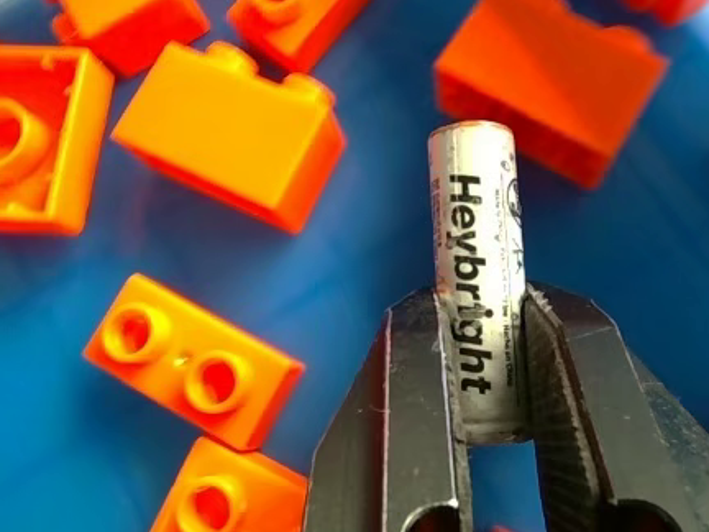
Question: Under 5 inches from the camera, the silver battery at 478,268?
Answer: Yes

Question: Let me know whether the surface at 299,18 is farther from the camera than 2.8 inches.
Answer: Yes

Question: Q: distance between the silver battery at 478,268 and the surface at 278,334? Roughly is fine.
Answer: 2 inches

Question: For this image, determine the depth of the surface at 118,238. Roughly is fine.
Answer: 5 inches

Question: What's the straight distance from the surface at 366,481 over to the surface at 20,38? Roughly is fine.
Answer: 5 inches

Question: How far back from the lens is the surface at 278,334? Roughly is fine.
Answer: 5 inches

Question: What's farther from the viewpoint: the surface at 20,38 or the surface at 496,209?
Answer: The surface at 20,38

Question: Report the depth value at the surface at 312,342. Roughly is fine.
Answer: 5 inches

